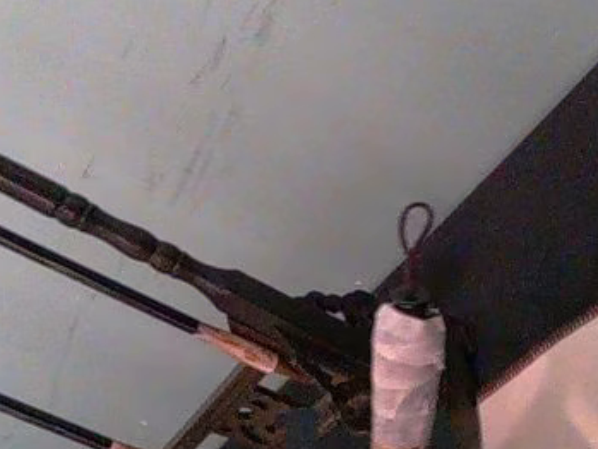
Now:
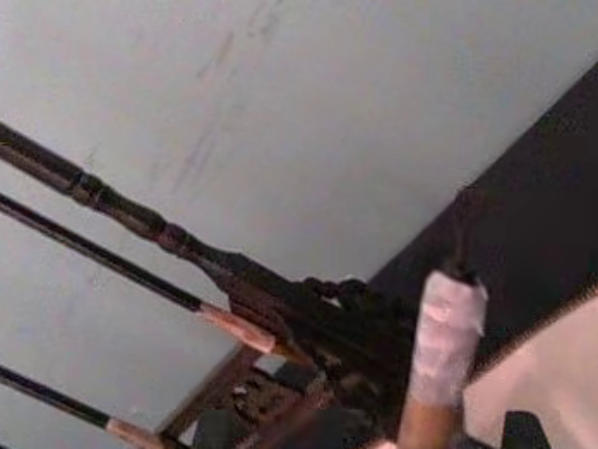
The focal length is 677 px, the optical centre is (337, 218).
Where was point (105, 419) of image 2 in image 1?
[108, 443]
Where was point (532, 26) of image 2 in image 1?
[535, 19]
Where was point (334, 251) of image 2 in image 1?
[338, 258]
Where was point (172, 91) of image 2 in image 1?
[164, 100]
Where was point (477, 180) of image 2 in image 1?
[483, 181]
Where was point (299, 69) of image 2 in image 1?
[294, 73]
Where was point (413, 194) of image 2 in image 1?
[418, 197]
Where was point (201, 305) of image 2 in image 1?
[199, 327]
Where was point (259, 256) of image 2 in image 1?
[257, 271]
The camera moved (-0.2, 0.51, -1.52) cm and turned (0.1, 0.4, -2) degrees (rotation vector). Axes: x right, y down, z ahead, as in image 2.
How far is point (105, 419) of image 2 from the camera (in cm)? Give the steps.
Same point in image 1: (108, 443)
Lens distortion: small
With the camera's turn undone = (108, 443) rotated by (-0.1, -0.4, 2) degrees = (95, 437)
Disparity in y = 437 - 419 = 18 px
Pixels from centre = 437 - 218 = 219 px
Depth = (focal length * move down - pixels from centre * move ahead) / disparity = (677 * 0.51 - 219 * (-1.52)) / 18 = (345.27 - (-332.88)) / 18 = 678.15 / 18 = 37.7 cm
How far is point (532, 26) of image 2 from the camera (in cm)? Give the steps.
Same point in image 1: (535, 19)
Lens distortion: small
With the camera's turn undone = (535, 19) rotated by (-0.1, -0.4, 2) degrees = (537, 28)
Disparity in x = 537 - 532 = 5 px, too small to triangulate
Depth ~ 38.7 cm
